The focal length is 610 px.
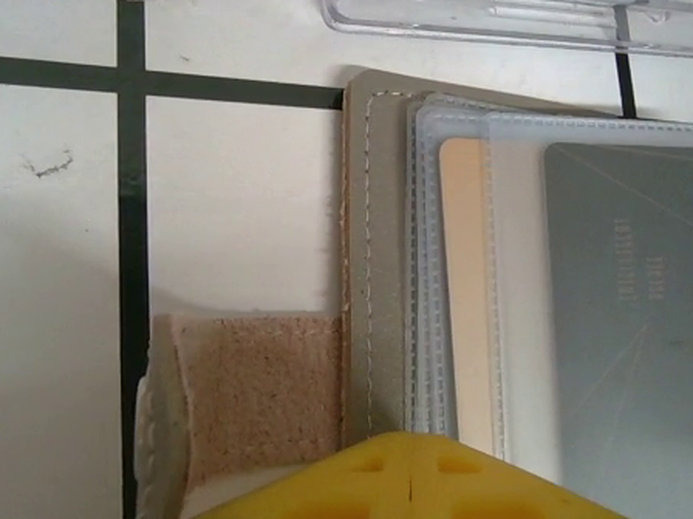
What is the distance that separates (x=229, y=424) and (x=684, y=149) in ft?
0.31

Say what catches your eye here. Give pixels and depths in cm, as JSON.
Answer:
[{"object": "grey credit card", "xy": [638, 315], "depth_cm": 10.4}]

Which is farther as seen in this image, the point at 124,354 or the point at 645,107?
the point at 645,107

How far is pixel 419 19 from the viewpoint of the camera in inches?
4.38

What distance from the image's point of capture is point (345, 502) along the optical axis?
0.239 ft

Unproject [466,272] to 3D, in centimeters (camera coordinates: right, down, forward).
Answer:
(2.0, 0.2, 9.9)

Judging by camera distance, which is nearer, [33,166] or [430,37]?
[33,166]

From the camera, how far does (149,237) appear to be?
0.300ft

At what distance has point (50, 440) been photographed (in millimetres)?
84

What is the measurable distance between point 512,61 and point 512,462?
2.96 inches

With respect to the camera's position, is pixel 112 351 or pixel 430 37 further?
pixel 430 37

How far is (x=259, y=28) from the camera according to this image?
0.331ft

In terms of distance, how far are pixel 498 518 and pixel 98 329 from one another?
2.30 inches

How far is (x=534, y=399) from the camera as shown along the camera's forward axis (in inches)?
3.87

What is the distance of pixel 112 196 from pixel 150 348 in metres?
0.02

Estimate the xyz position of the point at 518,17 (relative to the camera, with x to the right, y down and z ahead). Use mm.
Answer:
(35, -49, 119)

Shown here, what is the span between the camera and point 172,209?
3.66 inches

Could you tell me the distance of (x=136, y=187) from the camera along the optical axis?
3.61 inches
